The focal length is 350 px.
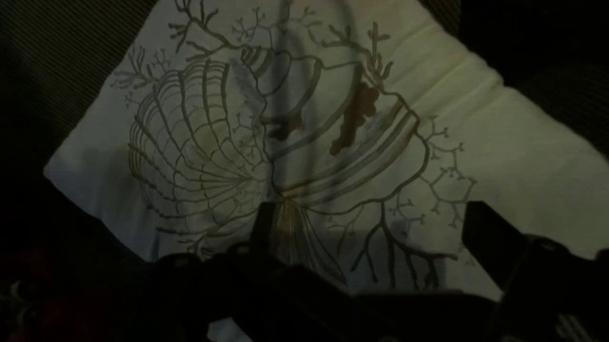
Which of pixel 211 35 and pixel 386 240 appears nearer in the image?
pixel 386 240

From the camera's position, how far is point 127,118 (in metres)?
0.359

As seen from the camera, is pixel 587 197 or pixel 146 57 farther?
pixel 146 57

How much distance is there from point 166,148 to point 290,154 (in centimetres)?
13.2

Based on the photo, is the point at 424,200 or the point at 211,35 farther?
the point at 211,35

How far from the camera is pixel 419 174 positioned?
0.813ft

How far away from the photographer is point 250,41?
0.294 m

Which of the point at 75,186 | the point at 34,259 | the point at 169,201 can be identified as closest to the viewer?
the point at 169,201

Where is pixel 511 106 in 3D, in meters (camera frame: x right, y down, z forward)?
(0.141, -0.046, 0.240)

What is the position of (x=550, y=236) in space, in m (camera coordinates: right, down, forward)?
(0.154, 0.040, 0.220)

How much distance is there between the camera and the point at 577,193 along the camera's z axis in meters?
0.216

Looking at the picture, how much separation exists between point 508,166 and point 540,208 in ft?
0.104

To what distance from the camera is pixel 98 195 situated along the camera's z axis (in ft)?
1.278

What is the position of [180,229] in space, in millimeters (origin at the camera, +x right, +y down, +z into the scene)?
(-124, 56, 343)

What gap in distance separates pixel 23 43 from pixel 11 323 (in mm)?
368

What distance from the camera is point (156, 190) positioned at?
349mm

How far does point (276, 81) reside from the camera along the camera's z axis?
0.285 metres

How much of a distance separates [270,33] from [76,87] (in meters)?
0.274

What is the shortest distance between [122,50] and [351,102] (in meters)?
0.288

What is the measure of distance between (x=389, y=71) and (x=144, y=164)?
0.252m

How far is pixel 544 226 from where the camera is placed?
22.1 cm

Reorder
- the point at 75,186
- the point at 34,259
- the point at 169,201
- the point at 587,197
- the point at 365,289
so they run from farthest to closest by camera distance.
the point at 34,259
the point at 75,186
the point at 169,201
the point at 365,289
the point at 587,197

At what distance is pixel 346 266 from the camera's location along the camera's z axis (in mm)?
272
